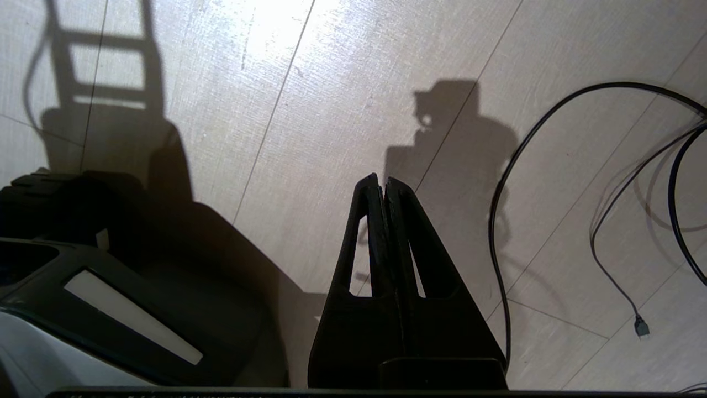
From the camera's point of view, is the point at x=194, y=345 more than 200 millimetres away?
Yep.

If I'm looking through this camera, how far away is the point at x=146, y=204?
467 millimetres.

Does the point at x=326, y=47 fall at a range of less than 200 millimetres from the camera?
Nope.

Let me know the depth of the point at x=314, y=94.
412 millimetres.

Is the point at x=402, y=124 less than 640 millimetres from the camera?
Yep.

